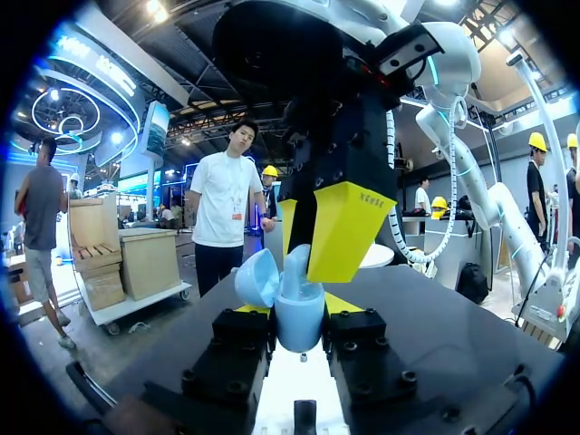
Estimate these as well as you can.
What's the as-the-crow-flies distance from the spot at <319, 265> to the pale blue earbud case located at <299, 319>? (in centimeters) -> 2.7 centimeters
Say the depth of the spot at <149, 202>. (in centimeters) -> 249.4 centimeters
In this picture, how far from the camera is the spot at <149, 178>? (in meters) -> 2.545 meters
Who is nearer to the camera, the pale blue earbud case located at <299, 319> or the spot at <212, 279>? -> the pale blue earbud case located at <299, 319>
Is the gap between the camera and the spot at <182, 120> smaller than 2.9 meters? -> no
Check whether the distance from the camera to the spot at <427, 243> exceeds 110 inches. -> no
